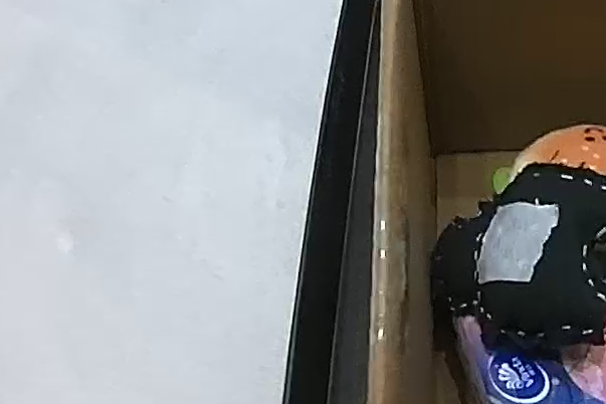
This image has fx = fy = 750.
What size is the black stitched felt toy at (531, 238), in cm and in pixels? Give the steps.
Physical size ≈ 5.2 cm
Opposite edges: (509, 343), (548, 164)
Size in pixels = √((548 − 509)² + (343 − 164)²) = 183 px
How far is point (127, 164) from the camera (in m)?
0.308
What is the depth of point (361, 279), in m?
0.255
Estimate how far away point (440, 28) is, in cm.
22.6
